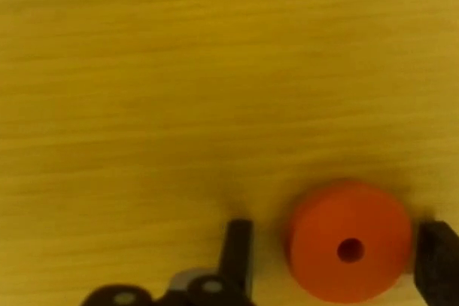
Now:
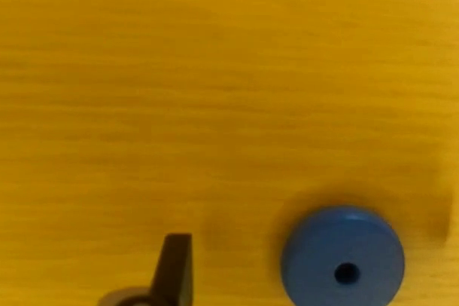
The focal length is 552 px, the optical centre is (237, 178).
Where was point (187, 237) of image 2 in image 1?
on the gripper
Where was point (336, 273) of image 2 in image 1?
moved
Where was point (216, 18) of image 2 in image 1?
out of view
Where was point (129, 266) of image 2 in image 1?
out of view
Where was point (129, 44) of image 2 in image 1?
[430, 100]
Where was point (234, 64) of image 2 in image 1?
out of view
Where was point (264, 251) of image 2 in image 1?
out of view
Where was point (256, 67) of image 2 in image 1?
out of view
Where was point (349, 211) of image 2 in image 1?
out of view
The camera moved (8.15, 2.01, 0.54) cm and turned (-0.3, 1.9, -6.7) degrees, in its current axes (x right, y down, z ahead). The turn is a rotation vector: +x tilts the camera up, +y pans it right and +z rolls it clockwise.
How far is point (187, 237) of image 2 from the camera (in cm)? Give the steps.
In image 1: it moves with the camera, so can't triangulate
Depth: about 15.0 cm
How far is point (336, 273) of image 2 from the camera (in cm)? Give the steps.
In image 1: it moved, so can't triangulate
Depth: about 17.2 cm
